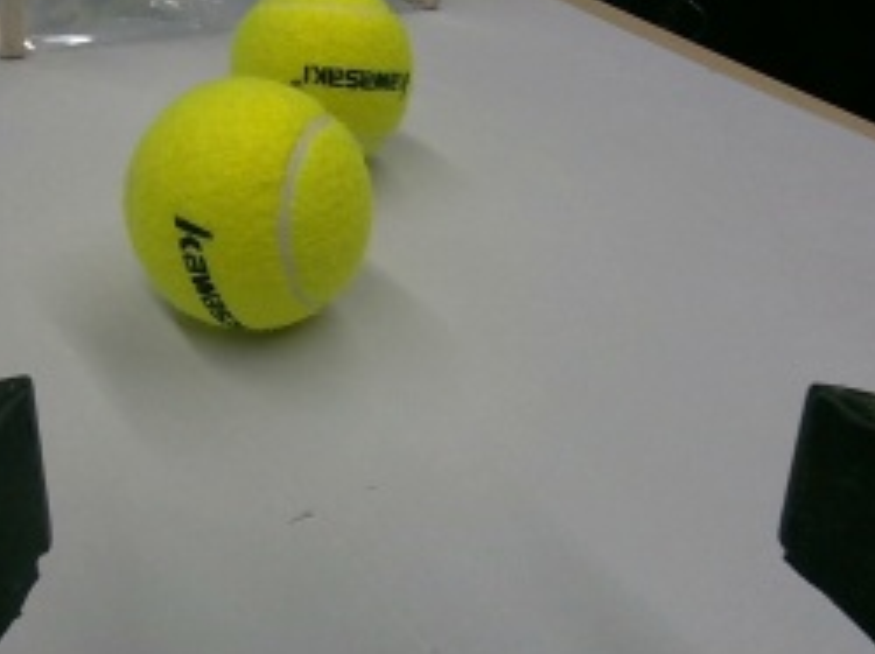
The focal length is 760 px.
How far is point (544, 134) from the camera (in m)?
0.341
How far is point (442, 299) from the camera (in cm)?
24.1
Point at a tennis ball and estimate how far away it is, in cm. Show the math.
Location: (250, 176)
Endpoints: (246, 78), (246, 327)
Apparent size = 327 - 78 = 249 px
Real size ≈ 6.1 cm
Distance = focal length × real size / apparent size = 760 × 6.1 / 249 = 18.6 cm
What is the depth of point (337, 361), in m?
0.213
